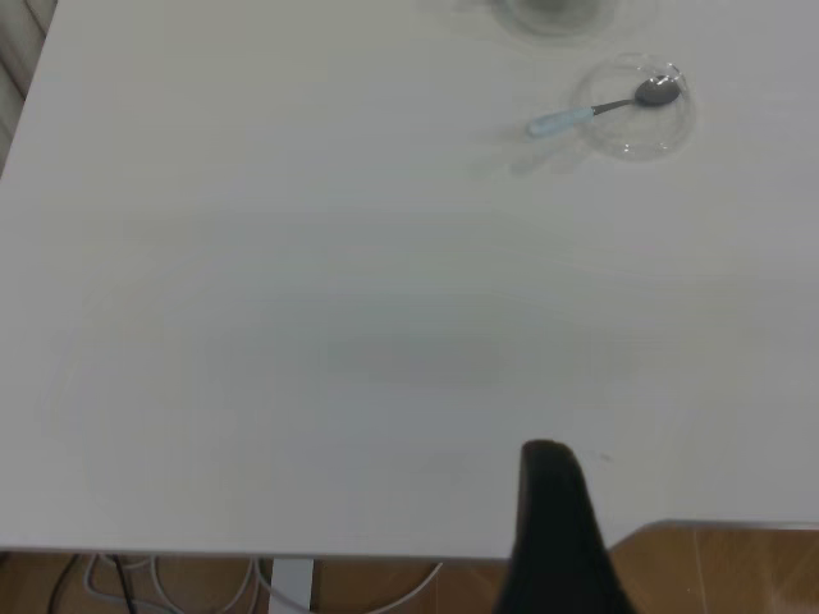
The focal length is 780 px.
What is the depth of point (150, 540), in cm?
45.3
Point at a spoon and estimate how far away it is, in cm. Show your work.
Position in the image: (660, 90)
Opposite edges: (527, 126), (678, 86)
Size in the image = √((678 − 527)² + (126 − 86)²) = 156 px
Physical size ≈ 11.7 cm
Distance = focal length × physical size / size in the image = 780 × 11.7 / 156 = 58.5 cm
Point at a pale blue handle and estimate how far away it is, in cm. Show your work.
Position in the image: (550, 124)
Opposite edges: (527, 130), (593, 114)
Size in the image = √((593 − 527)² + (130 − 114)²) = 68 px
Physical size ≈ 4.9 cm
Distance = focal length × physical size / size in the image = 780 × 4.9 / 68 = 56.2 cm
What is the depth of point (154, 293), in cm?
51.8
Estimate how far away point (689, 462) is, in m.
0.47
